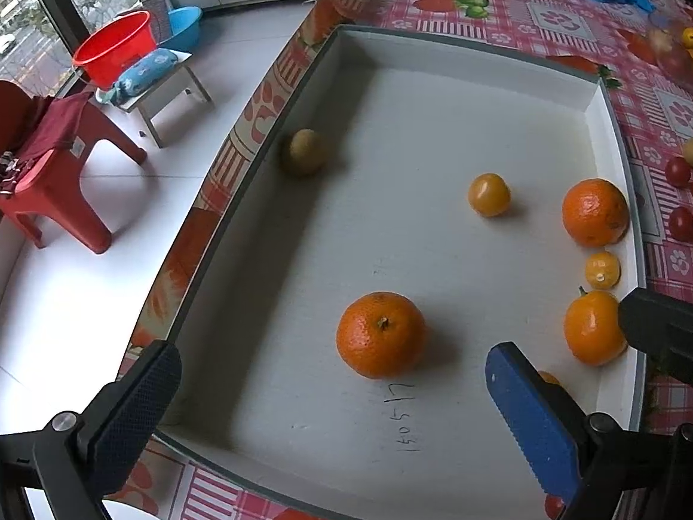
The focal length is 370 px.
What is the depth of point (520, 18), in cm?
30.9
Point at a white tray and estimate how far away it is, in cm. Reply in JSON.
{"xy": [416, 115], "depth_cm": 24.1}
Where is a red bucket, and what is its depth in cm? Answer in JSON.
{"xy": [97, 58], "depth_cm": 97.8}
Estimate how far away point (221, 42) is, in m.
1.396
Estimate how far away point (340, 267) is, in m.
0.192
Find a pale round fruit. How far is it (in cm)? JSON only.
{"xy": [303, 150], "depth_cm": 20.6}
